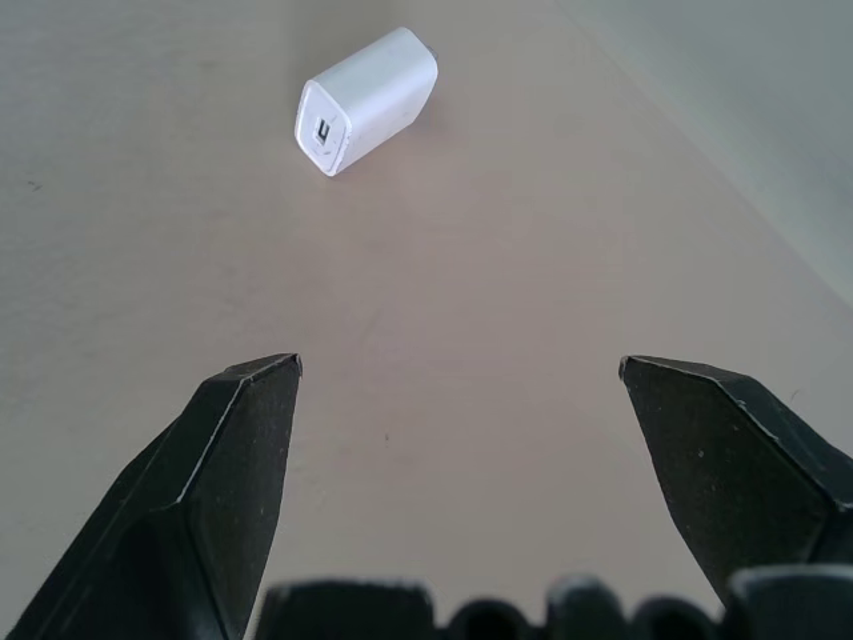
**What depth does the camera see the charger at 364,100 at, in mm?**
In camera coordinates, the charger at 364,100 has a depth of 171 mm.

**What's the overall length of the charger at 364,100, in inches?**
The longest measurement of the charger at 364,100 is around 2.2 in.

